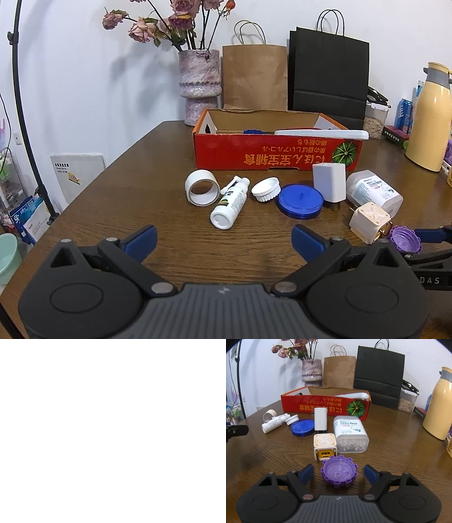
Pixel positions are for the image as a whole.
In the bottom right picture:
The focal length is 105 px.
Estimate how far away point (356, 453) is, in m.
0.210
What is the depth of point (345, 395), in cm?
33.8
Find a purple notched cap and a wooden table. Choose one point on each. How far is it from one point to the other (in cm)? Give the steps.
Purple notched cap: at (339, 471), depth: about 14.2 cm
Wooden table: at (268, 452), depth: about 19.1 cm
Gap across the image: about 15.6 cm
Depth gap = 19.1 - 14.2 = 4.9 cm
Total distance = sqrt(gap across the image^2 + depth gap^2) = sqrt(15.6^2 + 4.9^2) = 16.4 cm
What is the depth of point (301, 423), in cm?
26.3
